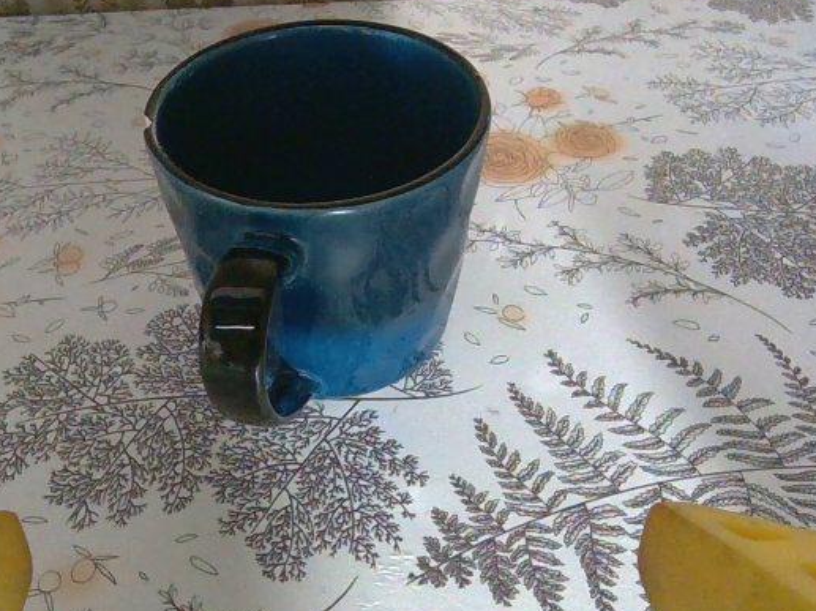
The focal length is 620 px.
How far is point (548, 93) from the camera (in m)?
0.31
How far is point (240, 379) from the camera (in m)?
0.13
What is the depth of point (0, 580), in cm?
8.7
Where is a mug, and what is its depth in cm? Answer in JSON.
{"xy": [362, 281], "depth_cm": 15.1}
